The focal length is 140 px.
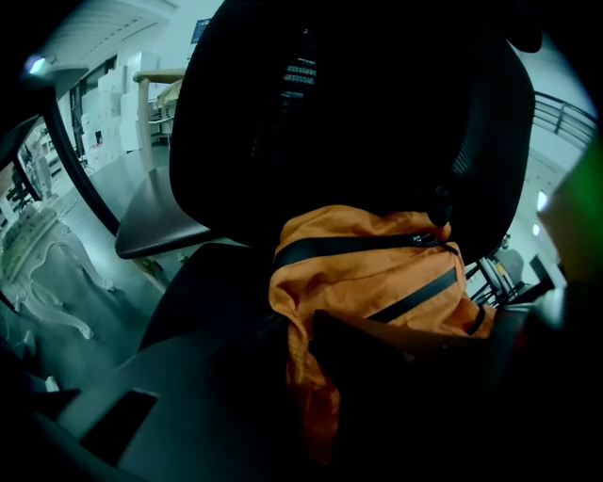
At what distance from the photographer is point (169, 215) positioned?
0.18 meters

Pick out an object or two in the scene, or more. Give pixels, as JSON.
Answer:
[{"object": "bag", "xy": [367, 274]}]
